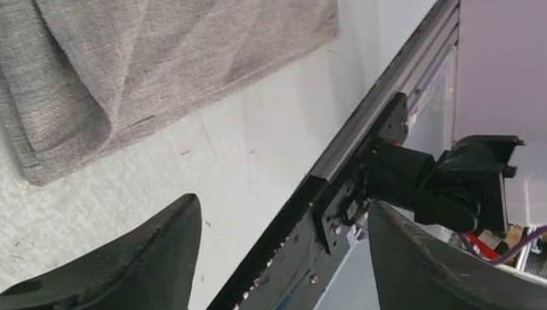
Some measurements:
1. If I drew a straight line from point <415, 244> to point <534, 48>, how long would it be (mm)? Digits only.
621
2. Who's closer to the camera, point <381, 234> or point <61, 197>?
point <381, 234>
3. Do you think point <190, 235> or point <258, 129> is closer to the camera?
point <190, 235>
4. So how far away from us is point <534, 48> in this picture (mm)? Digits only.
593
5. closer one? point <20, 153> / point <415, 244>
point <415, 244>
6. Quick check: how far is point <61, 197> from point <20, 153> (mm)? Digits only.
28
